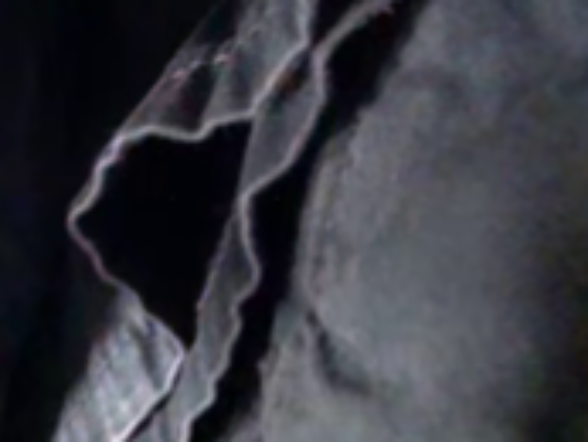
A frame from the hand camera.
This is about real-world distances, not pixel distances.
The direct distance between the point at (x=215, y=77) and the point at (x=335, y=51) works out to 2.1 centimetres.
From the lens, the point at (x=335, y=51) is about 9.4 centimetres away.
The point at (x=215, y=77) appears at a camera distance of 10.9 centimetres.
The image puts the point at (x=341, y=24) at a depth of 9.0 centimetres.
